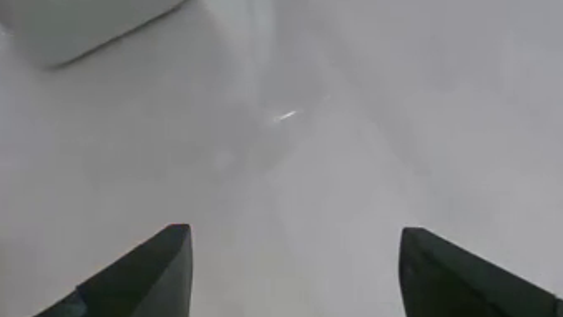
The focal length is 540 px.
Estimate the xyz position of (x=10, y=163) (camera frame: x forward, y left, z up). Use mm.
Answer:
(324, 168, -3)

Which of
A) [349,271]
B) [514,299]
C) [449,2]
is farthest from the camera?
[449,2]

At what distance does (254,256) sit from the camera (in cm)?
25.1

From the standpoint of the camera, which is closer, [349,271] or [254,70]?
[349,271]

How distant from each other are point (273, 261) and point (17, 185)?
0.170 metres

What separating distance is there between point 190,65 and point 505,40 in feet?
0.600

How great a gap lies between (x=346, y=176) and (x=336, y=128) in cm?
3.1

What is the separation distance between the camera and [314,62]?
0.314 metres

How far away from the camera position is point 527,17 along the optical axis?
0.296m

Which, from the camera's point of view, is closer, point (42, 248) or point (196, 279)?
point (196, 279)

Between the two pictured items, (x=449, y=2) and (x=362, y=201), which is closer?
(x=362, y=201)

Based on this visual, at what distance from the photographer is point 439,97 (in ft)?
0.916

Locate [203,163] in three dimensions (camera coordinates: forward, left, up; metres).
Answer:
(0.290, 0.043, -0.003)

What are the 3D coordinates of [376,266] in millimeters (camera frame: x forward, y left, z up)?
(235, -40, -46)

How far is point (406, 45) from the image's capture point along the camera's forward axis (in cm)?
30.5

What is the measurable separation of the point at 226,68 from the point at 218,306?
0.150m

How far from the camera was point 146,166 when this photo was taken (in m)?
0.298

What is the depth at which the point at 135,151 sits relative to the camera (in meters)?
0.307

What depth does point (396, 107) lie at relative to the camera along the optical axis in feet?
0.924

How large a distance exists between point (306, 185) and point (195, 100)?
96mm

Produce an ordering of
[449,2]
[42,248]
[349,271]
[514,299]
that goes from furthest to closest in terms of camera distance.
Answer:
[449,2], [42,248], [349,271], [514,299]

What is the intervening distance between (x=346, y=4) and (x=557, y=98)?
0.135 meters

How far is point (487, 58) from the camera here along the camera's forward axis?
11.26 inches
